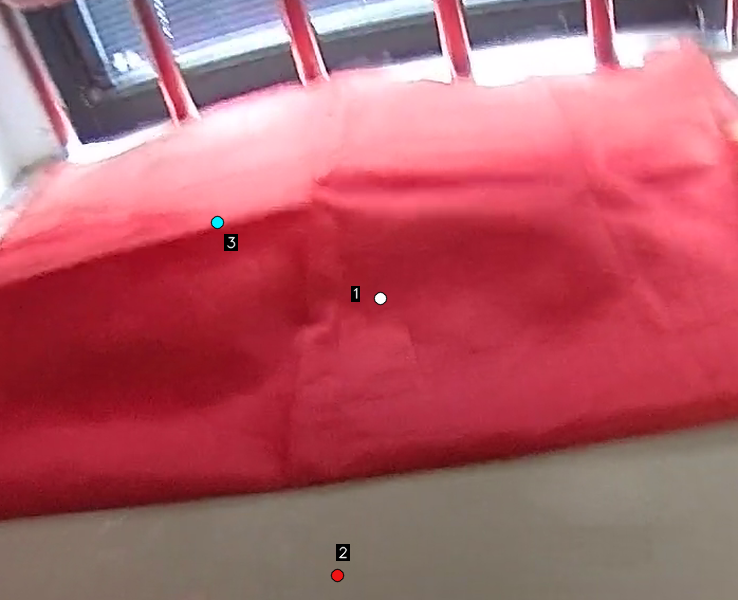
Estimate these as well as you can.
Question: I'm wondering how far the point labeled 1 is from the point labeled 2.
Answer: 183 millimetres.

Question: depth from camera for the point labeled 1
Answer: 487 millimetres.

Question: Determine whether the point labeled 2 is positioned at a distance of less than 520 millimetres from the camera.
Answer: Yes.

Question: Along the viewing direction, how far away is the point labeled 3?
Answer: 545 millimetres.

